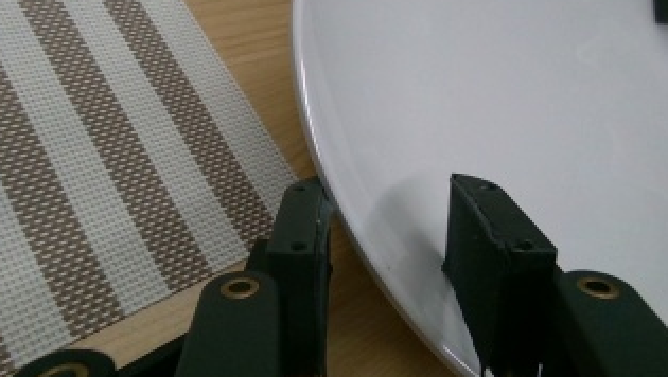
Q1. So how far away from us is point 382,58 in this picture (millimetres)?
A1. Approx. 132 millimetres.

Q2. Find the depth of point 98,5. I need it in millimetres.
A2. Approx. 151 millimetres.

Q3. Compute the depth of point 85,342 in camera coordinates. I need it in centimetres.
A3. Approx. 11 centimetres.

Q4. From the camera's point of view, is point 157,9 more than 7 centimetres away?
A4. Yes.

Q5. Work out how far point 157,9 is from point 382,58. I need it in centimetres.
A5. Approx. 8 centimetres.

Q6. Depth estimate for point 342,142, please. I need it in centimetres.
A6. Approx. 10 centimetres.

